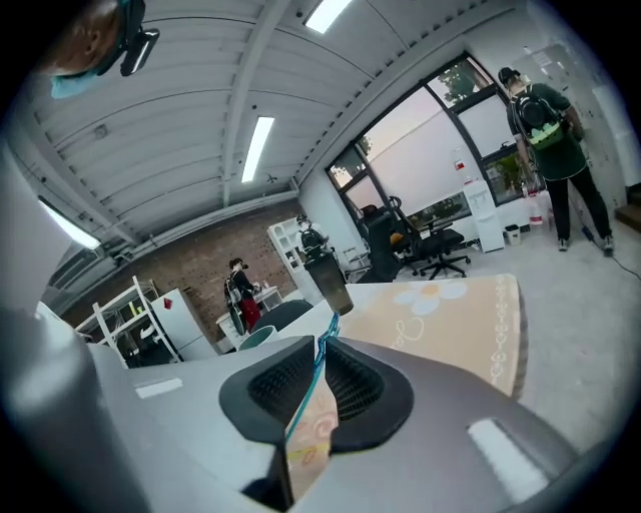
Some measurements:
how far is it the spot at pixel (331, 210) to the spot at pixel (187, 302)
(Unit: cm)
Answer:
Approx. 333.0 centimeters
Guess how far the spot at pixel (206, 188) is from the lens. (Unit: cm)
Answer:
Approx. 214.8 centimeters
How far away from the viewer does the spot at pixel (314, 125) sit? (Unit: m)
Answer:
Approx. 2.101 meters
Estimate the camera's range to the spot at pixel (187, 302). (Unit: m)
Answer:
Approx. 2.022 meters
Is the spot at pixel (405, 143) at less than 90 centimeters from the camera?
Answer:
No
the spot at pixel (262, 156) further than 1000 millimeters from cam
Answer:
Yes
